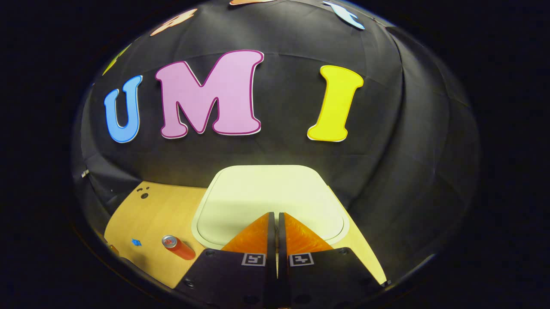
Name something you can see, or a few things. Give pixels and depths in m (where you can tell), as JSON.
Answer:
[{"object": "blue scrap", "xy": [136, 242]}, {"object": "closed lid", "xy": [266, 193], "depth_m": 0.210}, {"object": "pop can", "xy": [177, 247]}]

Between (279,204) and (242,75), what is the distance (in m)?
0.37

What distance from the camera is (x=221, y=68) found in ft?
0.93

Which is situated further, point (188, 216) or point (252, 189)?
point (188, 216)

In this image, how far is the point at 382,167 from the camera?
0.55 metres

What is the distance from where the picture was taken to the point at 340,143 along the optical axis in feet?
1.58

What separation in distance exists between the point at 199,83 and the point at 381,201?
96.1cm

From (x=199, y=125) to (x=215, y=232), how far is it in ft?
1.22

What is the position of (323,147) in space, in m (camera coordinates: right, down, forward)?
(0.177, -0.049, 0.485)

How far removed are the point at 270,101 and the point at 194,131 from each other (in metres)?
0.27

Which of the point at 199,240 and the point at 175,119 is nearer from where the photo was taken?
the point at 199,240

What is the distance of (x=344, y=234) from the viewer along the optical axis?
12.8 centimetres

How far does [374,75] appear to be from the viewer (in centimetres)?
32.2

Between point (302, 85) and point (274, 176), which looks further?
point (302, 85)

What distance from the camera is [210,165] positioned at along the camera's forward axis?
491mm

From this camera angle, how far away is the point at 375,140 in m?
0.49

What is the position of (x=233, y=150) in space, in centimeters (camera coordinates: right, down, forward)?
(-14.2, -3.2, 45.4)

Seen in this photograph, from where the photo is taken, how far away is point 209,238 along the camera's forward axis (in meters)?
0.12
